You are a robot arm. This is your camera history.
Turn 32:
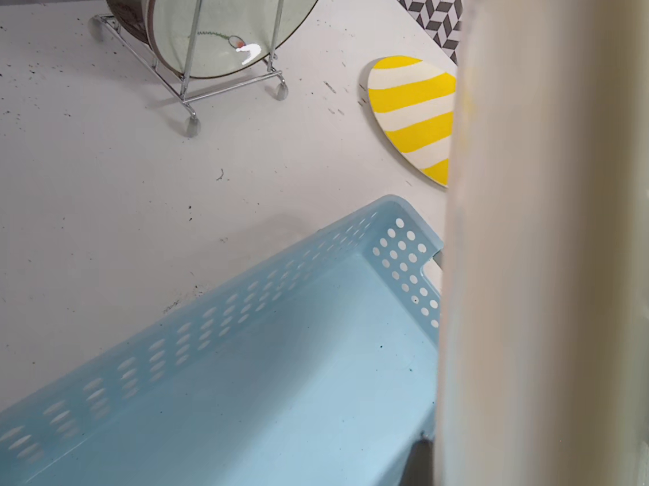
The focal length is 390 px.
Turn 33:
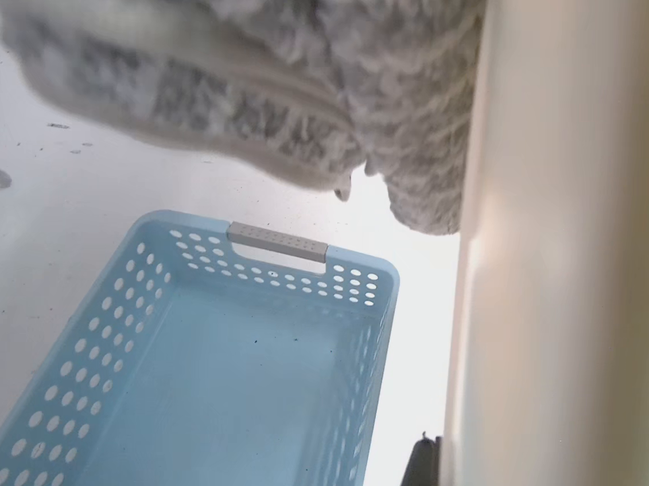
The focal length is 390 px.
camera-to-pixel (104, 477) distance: 0.342m
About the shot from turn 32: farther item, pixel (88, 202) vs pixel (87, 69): Pixel (87, 69)
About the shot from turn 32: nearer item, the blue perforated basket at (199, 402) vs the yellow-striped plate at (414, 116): The blue perforated basket
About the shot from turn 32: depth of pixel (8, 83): 0.382m
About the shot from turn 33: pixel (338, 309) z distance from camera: 0.380m
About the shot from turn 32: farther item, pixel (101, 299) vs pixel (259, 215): Pixel (259, 215)
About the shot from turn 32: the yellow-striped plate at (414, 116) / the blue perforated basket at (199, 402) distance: 0.427m
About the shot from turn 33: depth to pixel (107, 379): 0.345m
